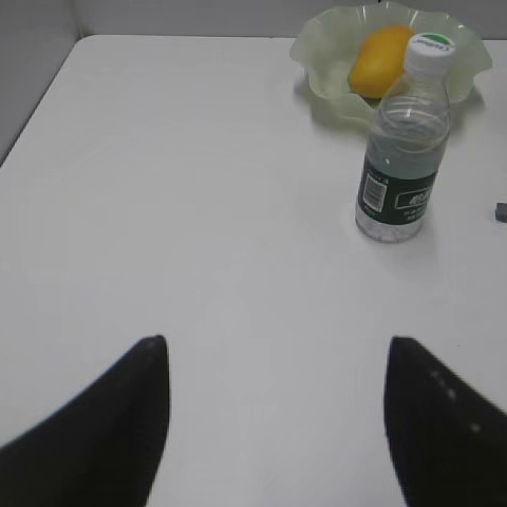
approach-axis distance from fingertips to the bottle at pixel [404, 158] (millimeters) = 278
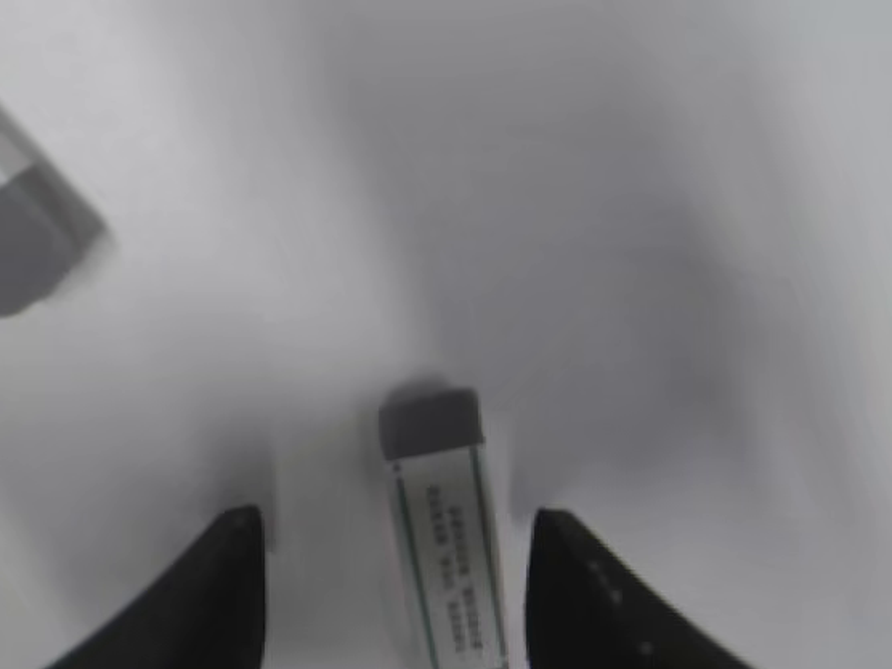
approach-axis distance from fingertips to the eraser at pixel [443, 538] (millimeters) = 13
